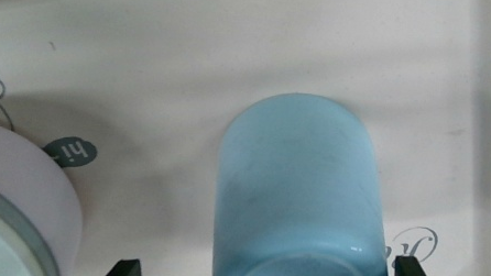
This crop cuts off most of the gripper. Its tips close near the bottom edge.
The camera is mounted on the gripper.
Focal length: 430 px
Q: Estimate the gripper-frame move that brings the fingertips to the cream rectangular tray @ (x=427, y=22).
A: Right: 0.066 m, up: 0.095 m, forward: 0.025 m.
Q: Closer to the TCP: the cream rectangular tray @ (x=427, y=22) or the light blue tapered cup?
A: The light blue tapered cup.
